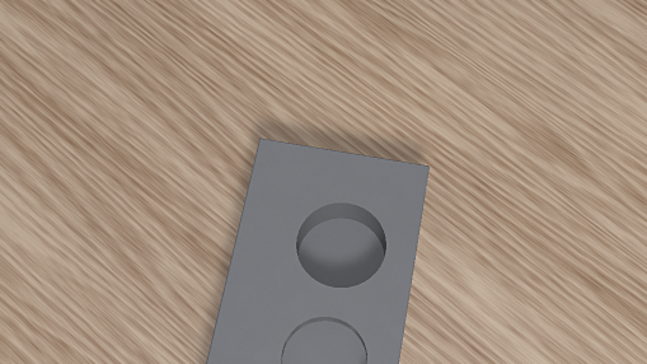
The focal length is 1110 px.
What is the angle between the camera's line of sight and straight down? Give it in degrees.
24
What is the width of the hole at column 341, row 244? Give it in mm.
30
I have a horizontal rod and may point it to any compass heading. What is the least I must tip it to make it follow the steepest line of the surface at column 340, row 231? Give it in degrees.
0
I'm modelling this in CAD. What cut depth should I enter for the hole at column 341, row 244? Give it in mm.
14
